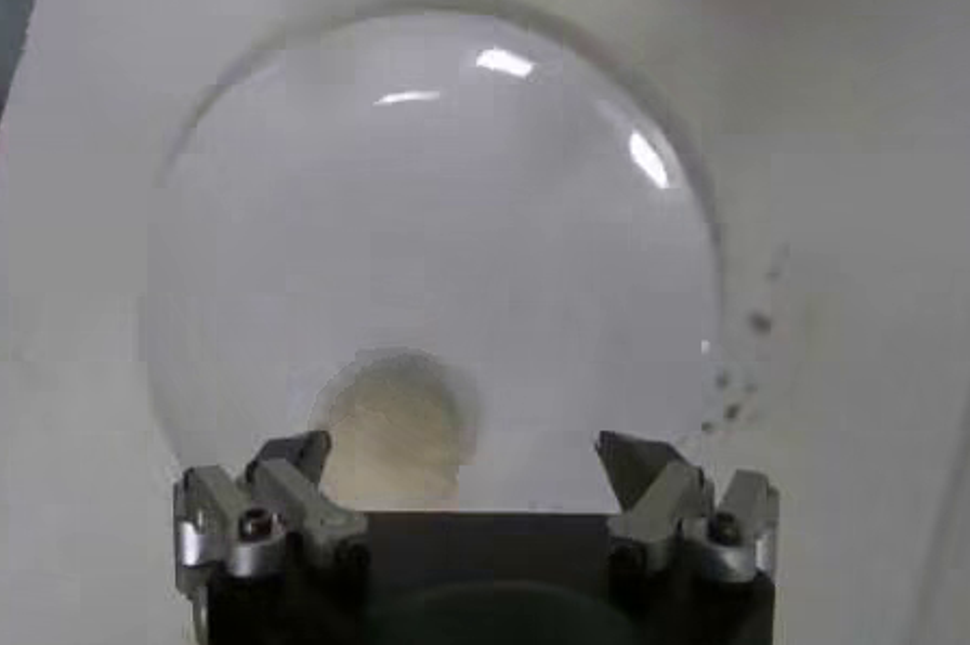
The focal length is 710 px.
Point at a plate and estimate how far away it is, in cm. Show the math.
Location: (447, 221)
Edge pixels: (151, 256), (716, 263)
Span in pixels = sqrt((716 - 151)**2 + (263 - 256)**2) = 565 px
Actual span ~ 30.5 cm
Depth = focal length * actual span / span in pixels = 710 * 30.5 / 565 = 38.3 cm
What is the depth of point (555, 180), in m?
0.394
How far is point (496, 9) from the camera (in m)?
0.396
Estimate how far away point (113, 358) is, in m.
0.384
